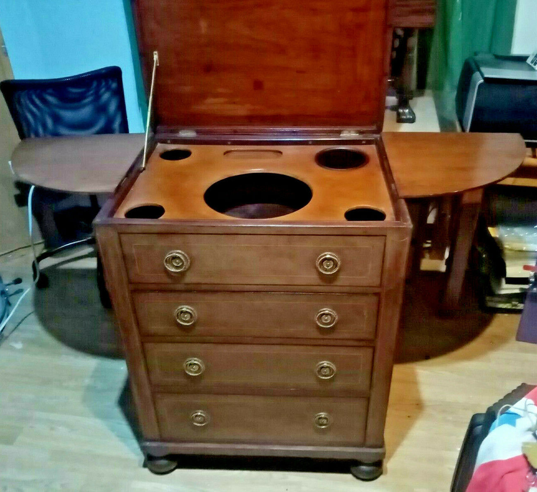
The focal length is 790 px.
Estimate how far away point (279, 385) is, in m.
1.885
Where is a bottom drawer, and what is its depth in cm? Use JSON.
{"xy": [261, 419], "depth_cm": 194.5}
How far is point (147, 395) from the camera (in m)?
1.915
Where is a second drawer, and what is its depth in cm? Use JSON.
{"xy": [256, 313], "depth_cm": 177.8}
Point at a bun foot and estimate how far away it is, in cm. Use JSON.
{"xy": [367, 470], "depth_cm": 199.7}
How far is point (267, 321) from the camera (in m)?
1.786
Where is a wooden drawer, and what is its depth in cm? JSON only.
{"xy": [254, 258], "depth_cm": 169.9}
